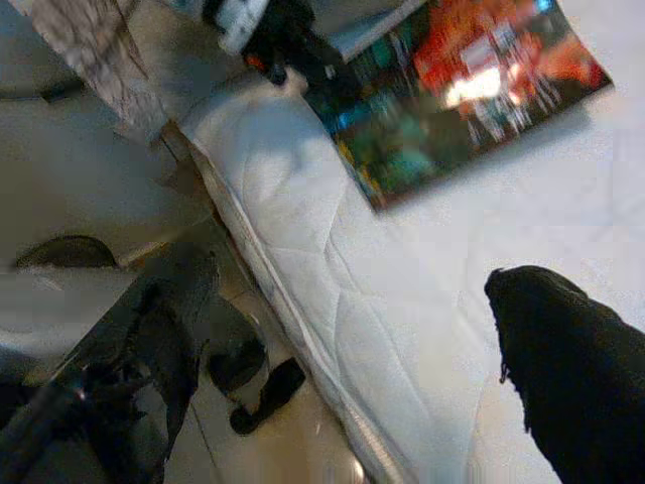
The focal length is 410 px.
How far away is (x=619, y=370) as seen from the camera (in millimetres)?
61

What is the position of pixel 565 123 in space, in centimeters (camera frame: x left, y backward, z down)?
(-20.8, -35.0, -9.9)

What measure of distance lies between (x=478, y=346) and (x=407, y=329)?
0.05 metres

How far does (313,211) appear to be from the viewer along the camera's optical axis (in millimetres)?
366

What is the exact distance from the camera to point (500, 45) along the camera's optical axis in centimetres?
31.9

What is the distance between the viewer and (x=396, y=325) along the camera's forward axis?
0.30 meters

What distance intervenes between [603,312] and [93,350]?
0.284 ft

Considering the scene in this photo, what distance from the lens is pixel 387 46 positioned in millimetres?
355

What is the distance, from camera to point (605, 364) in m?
0.06

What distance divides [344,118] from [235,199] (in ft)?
0.49

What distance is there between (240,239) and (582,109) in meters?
0.36

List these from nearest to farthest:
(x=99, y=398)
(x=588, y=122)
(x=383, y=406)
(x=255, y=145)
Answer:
1. (x=99, y=398)
2. (x=383, y=406)
3. (x=588, y=122)
4. (x=255, y=145)

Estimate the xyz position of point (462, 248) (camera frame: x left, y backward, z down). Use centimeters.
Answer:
(-10.5, -30.9, 0.7)

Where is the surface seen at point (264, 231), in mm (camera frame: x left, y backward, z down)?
(58, -402, -7)

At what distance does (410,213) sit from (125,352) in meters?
0.29

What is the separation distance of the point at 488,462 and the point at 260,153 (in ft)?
1.04

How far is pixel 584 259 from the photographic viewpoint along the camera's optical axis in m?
0.29

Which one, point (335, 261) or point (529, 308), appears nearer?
point (529, 308)

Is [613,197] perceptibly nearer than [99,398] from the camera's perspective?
No

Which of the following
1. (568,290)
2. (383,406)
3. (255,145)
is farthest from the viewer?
(255,145)

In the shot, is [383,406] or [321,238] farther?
[321,238]

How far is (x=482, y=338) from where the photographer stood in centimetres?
27.7

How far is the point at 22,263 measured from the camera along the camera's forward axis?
743mm
